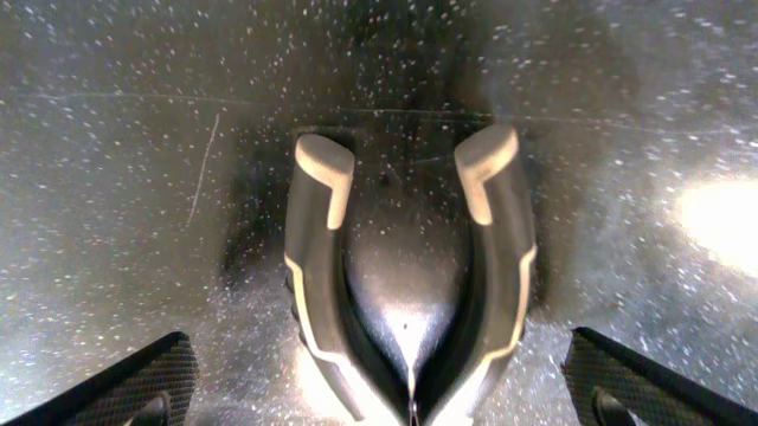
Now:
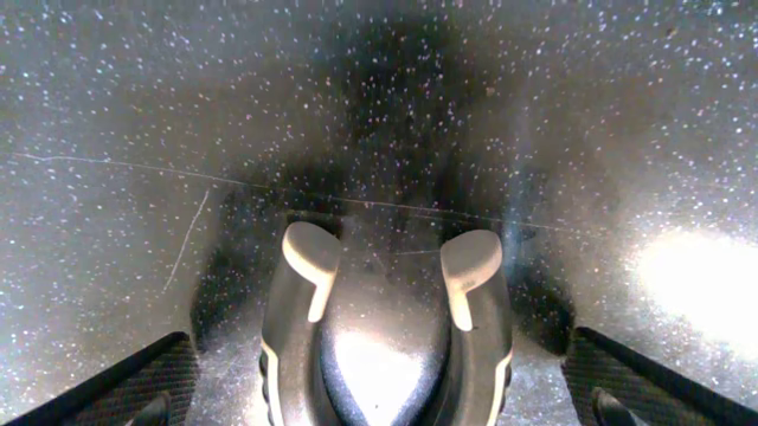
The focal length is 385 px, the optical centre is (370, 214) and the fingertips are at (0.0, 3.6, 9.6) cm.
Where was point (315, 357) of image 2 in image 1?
[339, 270]
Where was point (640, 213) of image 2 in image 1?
[663, 94]
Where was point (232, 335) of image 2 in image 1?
[258, 263]
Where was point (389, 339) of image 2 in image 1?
[411, 254]
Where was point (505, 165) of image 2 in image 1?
[514, 54]
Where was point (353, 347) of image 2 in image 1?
[376, 266]
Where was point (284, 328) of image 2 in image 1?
[305, 239]
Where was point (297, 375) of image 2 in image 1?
[323, 288]
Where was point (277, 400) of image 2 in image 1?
[306, 316]
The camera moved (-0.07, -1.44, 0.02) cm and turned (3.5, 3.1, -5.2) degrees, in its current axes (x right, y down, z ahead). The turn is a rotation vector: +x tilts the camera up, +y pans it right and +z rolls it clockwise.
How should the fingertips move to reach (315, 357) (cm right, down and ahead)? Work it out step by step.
Match in image 1: (339, 270)
Lens distortion: small
With the camera's turn undone = (339, 270) rotated by (-3.5, -3.1, 5.2) degrees = (311, 291)
Disparity in y = 291 - 357 = -66 px
Pixels from centre = 291 - 214 = 77 px
Depth = (focal length · move down - pixels from centre · move ahead) / disparity = (385 · (-1.44) - 77 · 0.02) / (-66) = (-554.4 - 1.54) / (-66) = -555.94 / (-66) = 8.4 cm
Right of the camera = (x - centre x) · depth / focal length = (315 - 370) · 8.4 / 385 = -1.2 cm
Down from the camera = (y - centre y) · depth / focal length = (357 - 214) · 8.4 / 385 = 3.1 cm
Offset = (right, down, depth) - fingertips = (-1.2, 3.1, 8.4) - (0.0, 3.6, 9.6) = (-1.2, -0.5, -1.2) cm
Between the fingers? yes
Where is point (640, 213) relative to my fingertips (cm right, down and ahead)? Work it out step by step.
Match in image 1: (663, 94)
Lens distortion: small
With the camera's turn undone = (663, 94) rotated by (-3.5, -3.1, 5.2) degrees = (635, 148)
Disparity in y = 148 - 213 = -65 px
Pixels from centre = 148 - 214 = -66 px
Depth = (focal length · move down - pixels from centre · move ahead) / disparity = (385 · (-1.44) - (-66) · 0.02) / (-65) = (-554.4 - (-1.32)) / (-65) = -553.08 / (-65) = 8.5 cm
Right of the camera = (x - centre x) · depth / focal length = (640 - 370) · 8.5 / 385 = 6.0 cm
Down from the camera = (y - centre y) · depth / focal length = (213 - 214) · 8.5 / 385 = 0.0 cm
Offset = (right, down, depth) - fingertips = (6.0, 0.0, 8.5) - (0.0, 3.6, 9.6) = (6.0, -3.6, -1.1) cm
Between the fingers? no
